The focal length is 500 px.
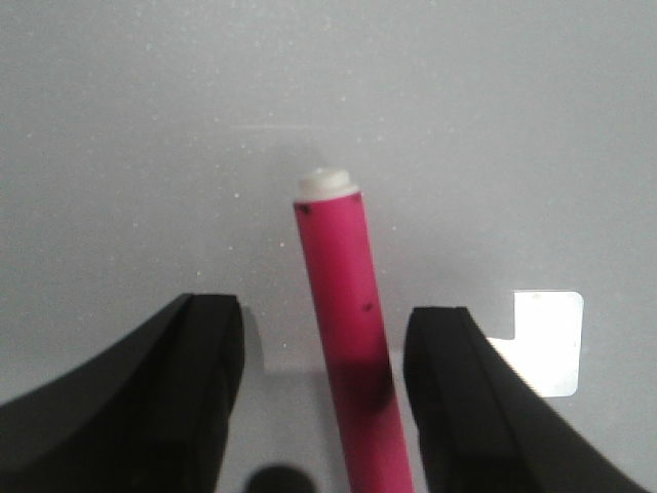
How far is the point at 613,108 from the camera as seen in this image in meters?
0.12

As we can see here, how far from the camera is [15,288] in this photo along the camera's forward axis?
124mm

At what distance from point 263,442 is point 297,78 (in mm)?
92

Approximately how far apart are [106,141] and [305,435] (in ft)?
0.29

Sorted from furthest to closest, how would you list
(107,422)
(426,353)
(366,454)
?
1. (366,454)
2. (426,353)
3. (107,422)

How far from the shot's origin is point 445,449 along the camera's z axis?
8.0 cm

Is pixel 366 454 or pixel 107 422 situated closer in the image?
pixel 107 422

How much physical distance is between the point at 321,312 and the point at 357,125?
4.5 cm

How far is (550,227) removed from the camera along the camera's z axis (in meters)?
0.13

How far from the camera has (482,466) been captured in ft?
0.23

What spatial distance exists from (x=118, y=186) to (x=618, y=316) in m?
0.13

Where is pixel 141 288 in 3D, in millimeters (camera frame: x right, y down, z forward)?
(-46, 16, 125)

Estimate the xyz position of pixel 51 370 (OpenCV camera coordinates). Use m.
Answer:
(-0.069, 0.037, 0.127)

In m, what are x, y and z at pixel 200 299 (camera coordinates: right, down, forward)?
(-0.028, 0.017, 0.110)

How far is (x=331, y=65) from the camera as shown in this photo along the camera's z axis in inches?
4.68

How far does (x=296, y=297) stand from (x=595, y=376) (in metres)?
0.08

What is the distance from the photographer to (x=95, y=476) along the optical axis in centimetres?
6.7

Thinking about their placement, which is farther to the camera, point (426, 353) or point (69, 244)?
point (69, 244)

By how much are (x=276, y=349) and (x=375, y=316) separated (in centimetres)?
3.0

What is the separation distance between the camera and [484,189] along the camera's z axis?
0.406ft

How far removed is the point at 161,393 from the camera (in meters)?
0.08

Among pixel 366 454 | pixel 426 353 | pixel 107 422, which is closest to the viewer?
pixel 107 422
